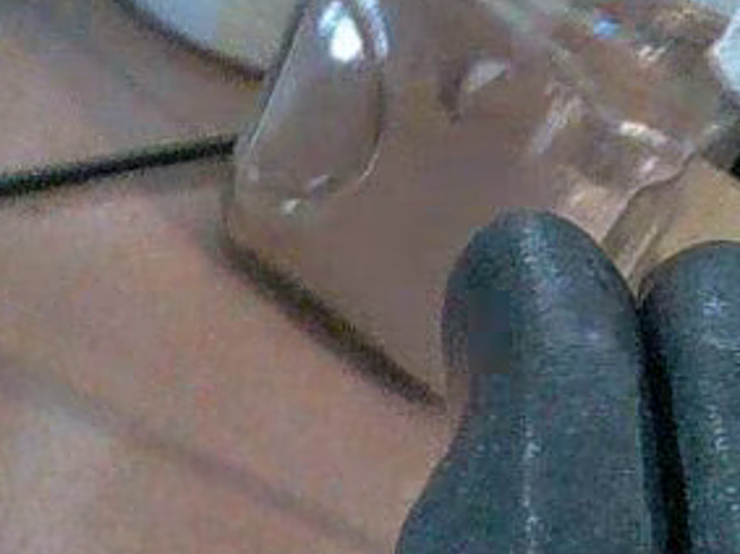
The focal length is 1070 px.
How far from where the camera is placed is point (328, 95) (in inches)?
10.95

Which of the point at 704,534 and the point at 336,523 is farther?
the point at 336,523

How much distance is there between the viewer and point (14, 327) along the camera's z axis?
0.263 m

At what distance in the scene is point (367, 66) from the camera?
26.9 centimetres

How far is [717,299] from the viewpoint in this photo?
0.271 ft

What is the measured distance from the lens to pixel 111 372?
0.265 meters

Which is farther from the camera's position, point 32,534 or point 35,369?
point 35,369

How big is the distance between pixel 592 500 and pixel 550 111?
199 mm

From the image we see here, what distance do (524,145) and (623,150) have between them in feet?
0.080

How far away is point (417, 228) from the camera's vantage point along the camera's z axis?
0.275 meters

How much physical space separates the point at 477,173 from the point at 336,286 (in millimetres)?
55

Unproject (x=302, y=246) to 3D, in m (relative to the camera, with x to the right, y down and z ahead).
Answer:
(-0.018, -0.008, 0.296)

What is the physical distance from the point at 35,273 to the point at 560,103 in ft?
0.451

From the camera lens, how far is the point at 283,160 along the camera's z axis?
29.2cm

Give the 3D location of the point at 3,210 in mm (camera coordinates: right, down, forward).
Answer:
(-94, -18, 296)

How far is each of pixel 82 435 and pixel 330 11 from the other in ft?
0.382

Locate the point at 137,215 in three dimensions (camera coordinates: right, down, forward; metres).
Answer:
(-0.065, -0.018, 0.317)

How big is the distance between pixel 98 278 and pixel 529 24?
129 millimetres

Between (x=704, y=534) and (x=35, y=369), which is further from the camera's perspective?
(x=35, y=369)

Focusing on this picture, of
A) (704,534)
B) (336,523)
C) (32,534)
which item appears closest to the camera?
(704,534)

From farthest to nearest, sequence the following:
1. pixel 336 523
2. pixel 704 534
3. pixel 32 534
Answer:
pixel 336 523 → pixel 32 534 → pixel 704 534

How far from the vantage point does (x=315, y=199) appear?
0.289m

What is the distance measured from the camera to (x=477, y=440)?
6.8cm
